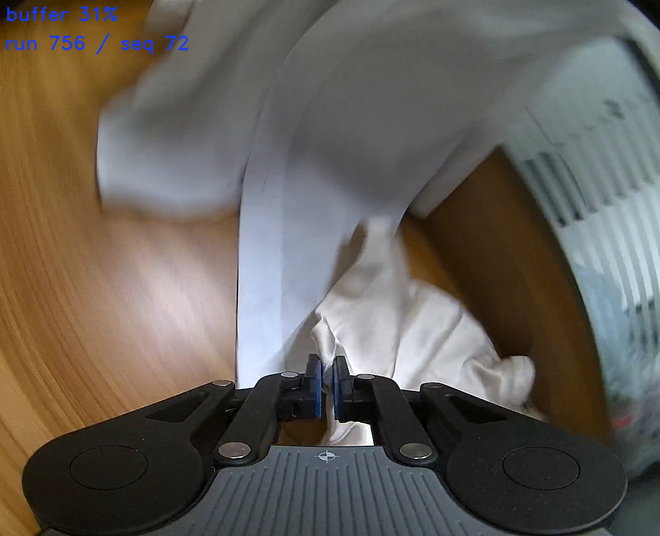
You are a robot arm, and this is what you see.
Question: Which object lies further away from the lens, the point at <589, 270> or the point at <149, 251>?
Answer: point at <589, 270>

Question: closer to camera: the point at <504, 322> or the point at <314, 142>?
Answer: point at <314, 142>

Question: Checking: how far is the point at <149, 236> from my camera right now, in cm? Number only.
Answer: 16.2

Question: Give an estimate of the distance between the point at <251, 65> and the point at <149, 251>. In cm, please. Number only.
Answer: 14.6

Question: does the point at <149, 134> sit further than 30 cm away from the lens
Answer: No.

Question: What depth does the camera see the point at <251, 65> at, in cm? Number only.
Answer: 17.2

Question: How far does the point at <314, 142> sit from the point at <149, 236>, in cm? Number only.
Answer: 13.4

